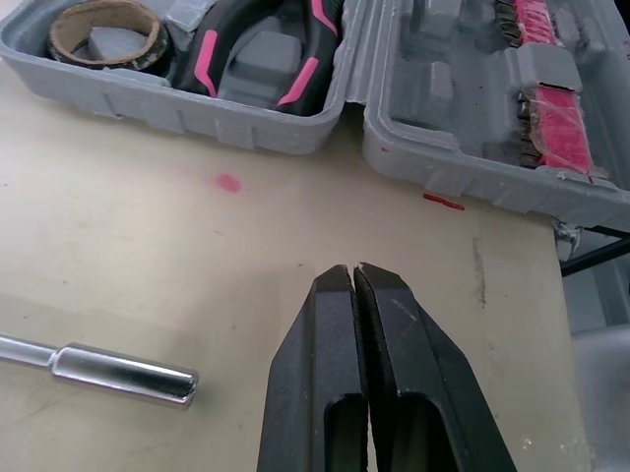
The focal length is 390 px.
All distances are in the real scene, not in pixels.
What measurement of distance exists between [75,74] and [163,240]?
0.062m

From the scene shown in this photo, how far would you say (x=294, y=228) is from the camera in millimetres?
127

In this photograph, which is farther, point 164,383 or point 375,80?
point 375,80

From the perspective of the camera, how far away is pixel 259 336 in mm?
108

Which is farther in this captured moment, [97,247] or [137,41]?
[137,41]

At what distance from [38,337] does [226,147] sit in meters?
0.081

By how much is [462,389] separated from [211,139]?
11.8cm

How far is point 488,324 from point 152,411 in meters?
0.098

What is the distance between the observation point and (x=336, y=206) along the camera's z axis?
0.134 metres

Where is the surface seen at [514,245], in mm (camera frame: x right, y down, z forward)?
(68, 1, 136)

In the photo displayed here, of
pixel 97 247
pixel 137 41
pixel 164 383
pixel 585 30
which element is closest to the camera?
pixel 164 383

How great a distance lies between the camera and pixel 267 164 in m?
0.139

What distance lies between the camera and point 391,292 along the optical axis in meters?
0.077

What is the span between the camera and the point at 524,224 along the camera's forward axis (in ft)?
0.461

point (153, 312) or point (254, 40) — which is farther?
point (254, 40)

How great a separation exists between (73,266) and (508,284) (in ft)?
0.439

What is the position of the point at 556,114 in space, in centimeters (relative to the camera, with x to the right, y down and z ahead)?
(8.9, -4.8, 14.5)

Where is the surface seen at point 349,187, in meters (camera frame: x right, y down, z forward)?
(0.011, -0.019, 0.139)

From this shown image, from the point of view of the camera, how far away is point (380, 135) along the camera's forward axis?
12.3cm

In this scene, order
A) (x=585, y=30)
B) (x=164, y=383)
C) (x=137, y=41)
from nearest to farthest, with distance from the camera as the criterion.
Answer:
(x=164, y=383) → (x=137, y=41) → (x=585, y=30)

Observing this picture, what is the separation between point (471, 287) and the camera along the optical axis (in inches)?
4.94

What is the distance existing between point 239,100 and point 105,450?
0.117 m

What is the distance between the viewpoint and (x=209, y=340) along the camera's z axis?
0.106m
